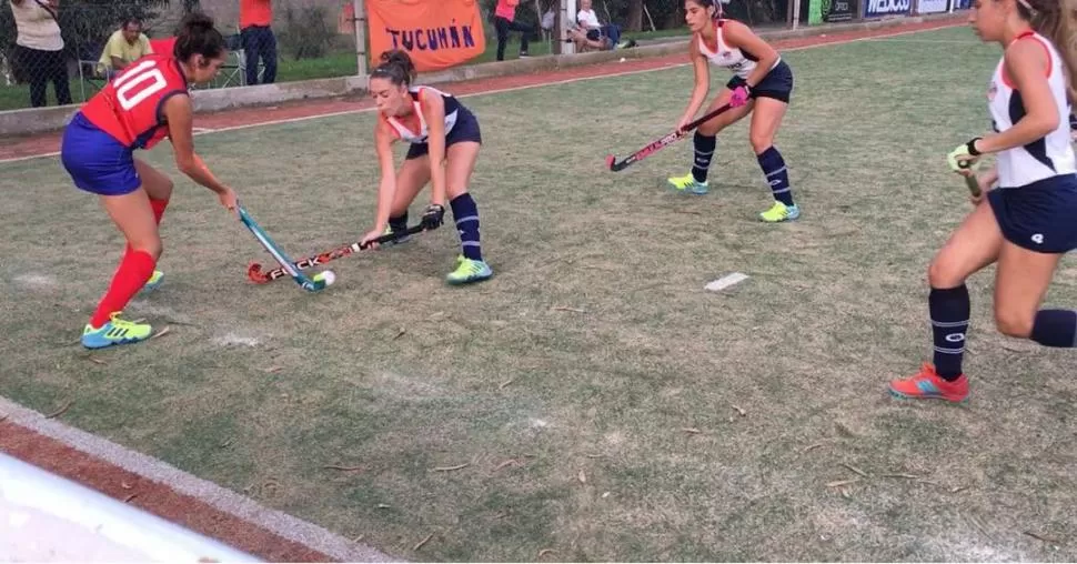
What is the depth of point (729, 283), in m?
5.20
